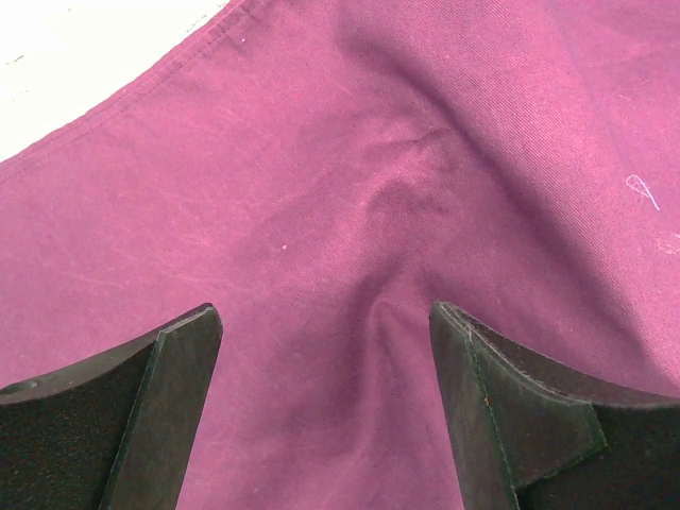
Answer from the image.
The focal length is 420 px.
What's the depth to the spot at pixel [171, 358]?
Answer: 10.7 centimetres
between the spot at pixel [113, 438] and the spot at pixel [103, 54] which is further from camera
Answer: the spot at pixel [103, 54]
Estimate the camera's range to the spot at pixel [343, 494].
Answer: 21.1 centimetres
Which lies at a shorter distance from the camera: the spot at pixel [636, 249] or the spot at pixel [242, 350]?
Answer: the spot at pixel [636, 249]
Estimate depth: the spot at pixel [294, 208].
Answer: 22.1 centimetres
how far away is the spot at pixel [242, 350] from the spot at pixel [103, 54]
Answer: 19.2 centimetres
